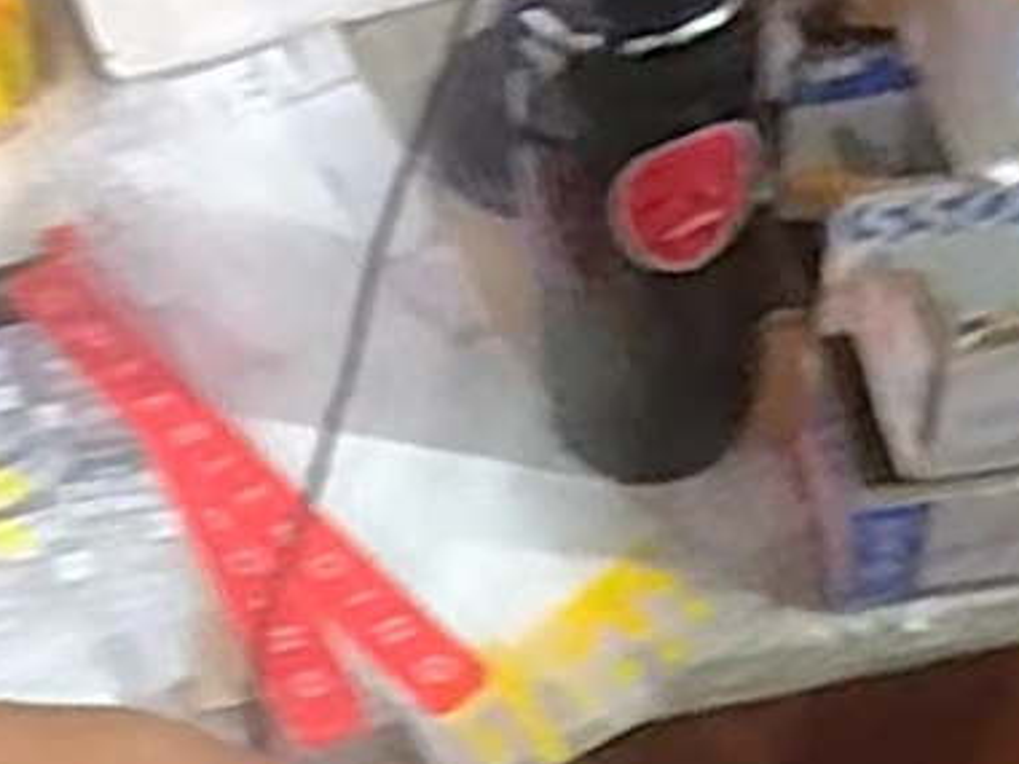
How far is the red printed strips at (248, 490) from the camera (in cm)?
70.6
